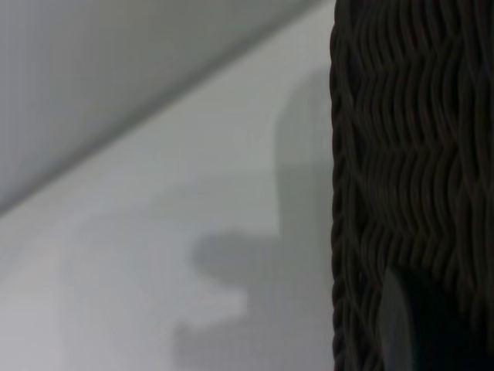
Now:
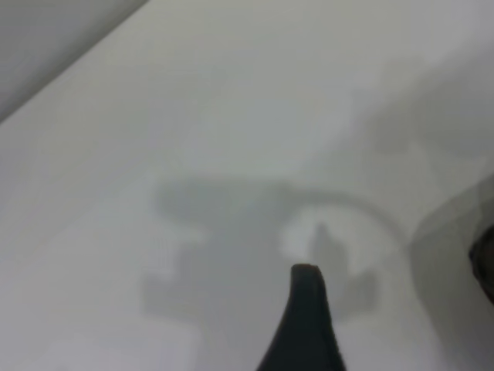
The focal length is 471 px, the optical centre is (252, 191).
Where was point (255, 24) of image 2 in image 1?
[272, 126]
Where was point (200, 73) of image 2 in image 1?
[209, 169]
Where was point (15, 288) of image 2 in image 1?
out of view
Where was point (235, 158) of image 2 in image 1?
[234, 262]
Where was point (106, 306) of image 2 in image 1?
out of view
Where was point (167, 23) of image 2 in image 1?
[184, 116]
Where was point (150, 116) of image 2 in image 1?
[152, 207]
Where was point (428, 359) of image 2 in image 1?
out of view
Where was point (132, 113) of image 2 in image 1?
[134, 201]
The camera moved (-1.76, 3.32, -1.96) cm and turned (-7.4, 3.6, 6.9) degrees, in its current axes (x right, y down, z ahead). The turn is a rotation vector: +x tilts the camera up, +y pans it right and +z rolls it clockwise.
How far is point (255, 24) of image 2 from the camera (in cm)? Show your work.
In image 1: (272, 126)
Lens distortion: small
With the camera's turn undone = (272, 126) rotated by (7.4, -3.6, -6.9) degrees = (231, 62)
Disparity in y = 62 - 24 = 38 px
Pixels from centre = 62 - 191 = -129 px
Depth = (focal length * move down - pixels from centre * move ahead) / disparity = (471 * 3.32 - (-129) * (-1.96)) / 38 = (1563.72 - 252.84) / 38 = 1310.88 / 38 = 34.5 cm
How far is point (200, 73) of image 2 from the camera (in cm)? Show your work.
In image 1: (209, 169)
Lens distortion: small
With the camera's turn undone = (209, 169) rotated by (7.4, -3.6, -6.9) degrees = (172, 114)
Disparity in y = 114 - 73 = 41 px
Pixels from centre = 114 - 191 = -77 px
Depth = (focal length * move down - pixels from centre * move ahead) / disparity = (471 * 3.32 - (-77) * (-1.96)) / 41 = (1563.72 - 150.92) / 41 = 1412.8 / 41 = 34.5 cm
